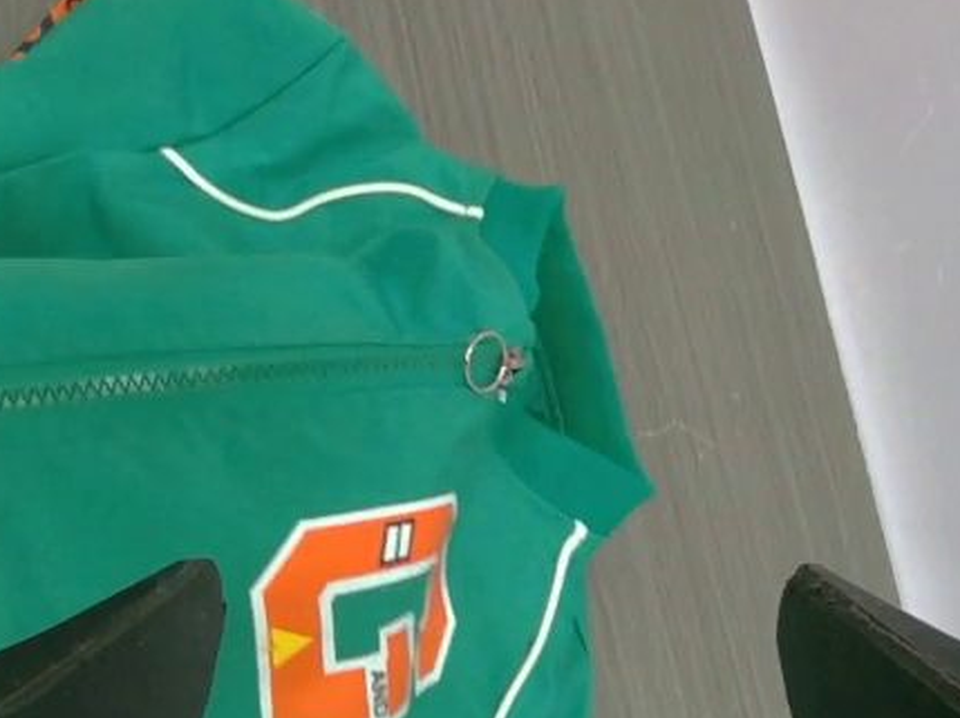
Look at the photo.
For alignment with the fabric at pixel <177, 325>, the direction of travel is left.
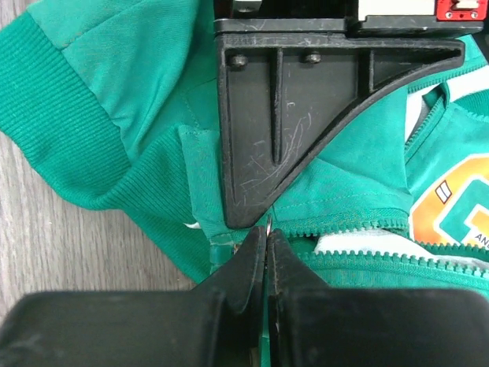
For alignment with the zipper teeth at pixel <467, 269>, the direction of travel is right.
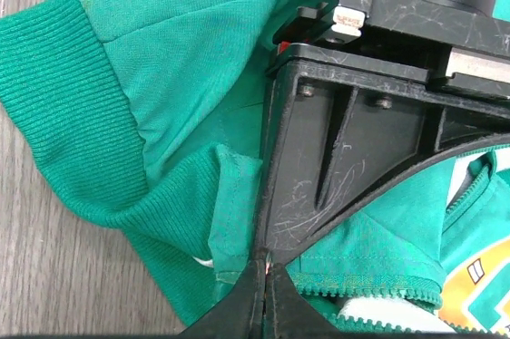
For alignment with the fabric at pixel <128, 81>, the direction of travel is left.
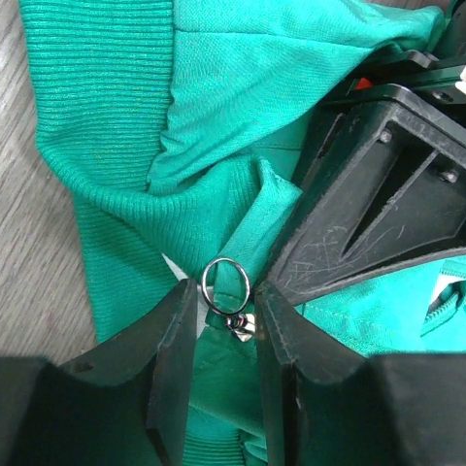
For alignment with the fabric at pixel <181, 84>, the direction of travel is left.
